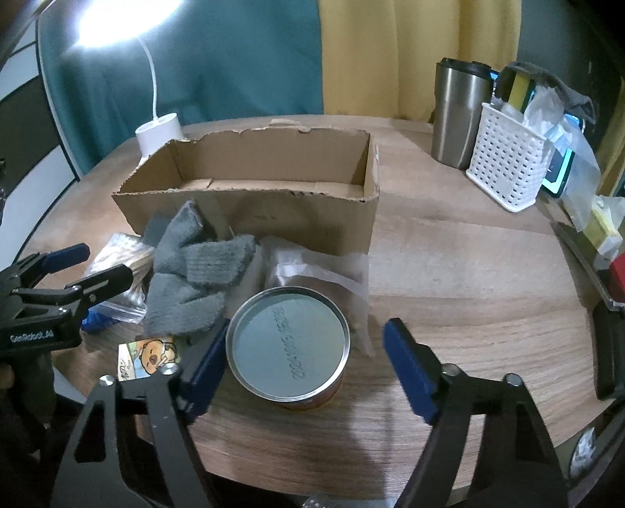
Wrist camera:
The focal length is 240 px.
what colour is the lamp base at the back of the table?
The lamp base is white.

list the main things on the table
Cardboard box, can, grey cloth item, plastic bags, small cartoon pack, lamp, tumbler, white basket

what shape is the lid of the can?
The can's lid is round.

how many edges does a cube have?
12 edges

Which is closer to where the photo was taken from, the small cartoon card pack at [150, 358] or the tin can at [289, 340]?
the tin can

What's the distance from my viewpoint to the surface at [181, 369]?
approximately 0.069 meters

